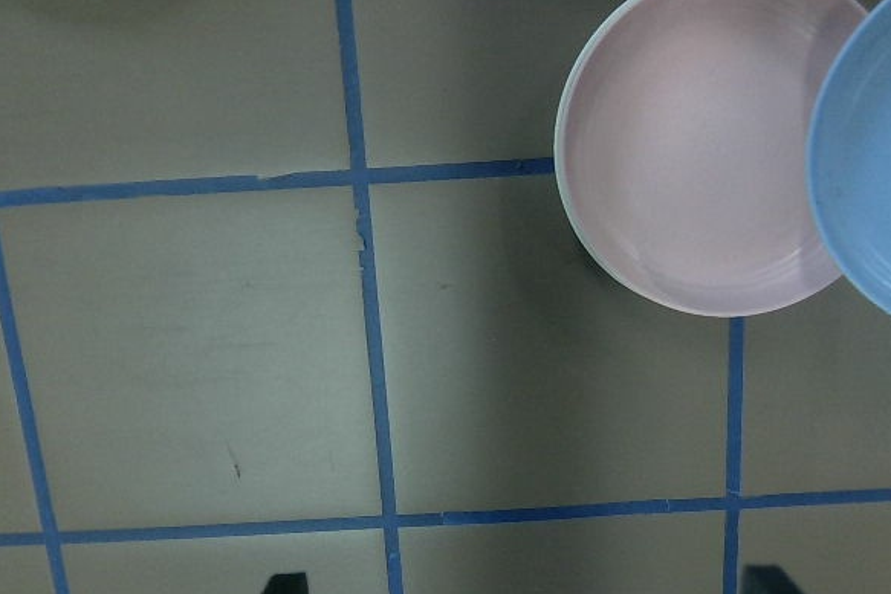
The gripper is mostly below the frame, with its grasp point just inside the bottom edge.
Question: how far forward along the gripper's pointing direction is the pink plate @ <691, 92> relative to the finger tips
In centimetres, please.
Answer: ~29.2cm

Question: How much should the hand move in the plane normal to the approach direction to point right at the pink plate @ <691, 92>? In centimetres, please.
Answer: right 12.2cm; up 17.1cm

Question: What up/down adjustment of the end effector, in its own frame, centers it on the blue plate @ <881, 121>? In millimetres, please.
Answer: up 145mm

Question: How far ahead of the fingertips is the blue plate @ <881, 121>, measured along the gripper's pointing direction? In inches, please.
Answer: ~9.6in

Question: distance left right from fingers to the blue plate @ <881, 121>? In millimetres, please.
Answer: right 211mm

